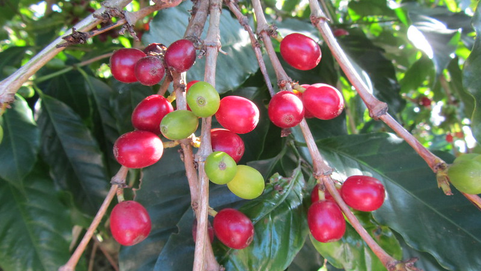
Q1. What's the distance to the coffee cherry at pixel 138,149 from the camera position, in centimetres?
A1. 14 cm

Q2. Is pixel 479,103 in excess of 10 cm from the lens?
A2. Yep

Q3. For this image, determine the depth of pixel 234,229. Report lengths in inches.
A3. 6 in

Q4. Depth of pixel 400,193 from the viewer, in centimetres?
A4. 19 cm

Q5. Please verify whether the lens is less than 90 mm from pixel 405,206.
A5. Nope

